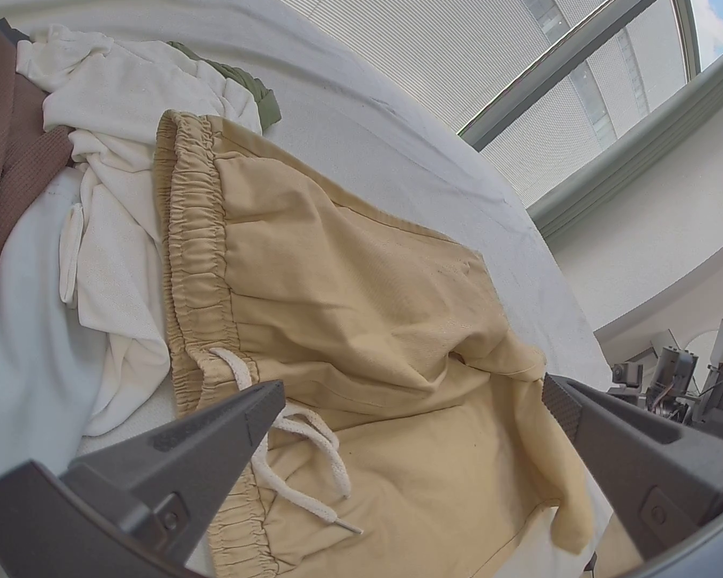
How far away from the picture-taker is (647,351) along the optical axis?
4.741 ft

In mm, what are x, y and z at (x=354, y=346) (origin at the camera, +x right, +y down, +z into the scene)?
(-4, 33, 159)

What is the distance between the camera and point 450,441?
23.8 cm

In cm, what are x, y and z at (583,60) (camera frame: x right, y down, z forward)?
(101.6, -105.0, 75.3)

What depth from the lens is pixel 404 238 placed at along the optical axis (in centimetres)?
35.0

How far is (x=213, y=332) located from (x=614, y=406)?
6.63 inches

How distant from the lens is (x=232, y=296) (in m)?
0.14

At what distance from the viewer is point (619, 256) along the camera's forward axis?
1.36 meters

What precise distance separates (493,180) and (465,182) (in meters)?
0.47

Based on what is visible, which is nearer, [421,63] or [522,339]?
[522,339]

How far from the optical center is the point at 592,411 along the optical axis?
58 mm

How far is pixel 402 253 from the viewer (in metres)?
0.25

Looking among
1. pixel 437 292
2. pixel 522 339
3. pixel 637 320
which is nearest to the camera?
pixel 437 292

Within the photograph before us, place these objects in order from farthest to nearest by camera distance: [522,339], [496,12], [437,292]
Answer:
[496,12] → [522,339] → [437,292]

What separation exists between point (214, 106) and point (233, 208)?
128 millimetres

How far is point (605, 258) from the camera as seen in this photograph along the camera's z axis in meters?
1.45

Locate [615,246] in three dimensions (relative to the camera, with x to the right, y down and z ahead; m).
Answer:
(1.710, -0.229, 1.385)

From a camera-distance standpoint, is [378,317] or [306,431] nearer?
[306,431]

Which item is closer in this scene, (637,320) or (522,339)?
(522,339)

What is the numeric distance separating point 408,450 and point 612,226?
212.8 cm

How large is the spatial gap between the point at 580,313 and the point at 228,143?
1.15 metres

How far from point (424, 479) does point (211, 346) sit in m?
0.19

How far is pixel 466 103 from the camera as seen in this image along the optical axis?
1119mm
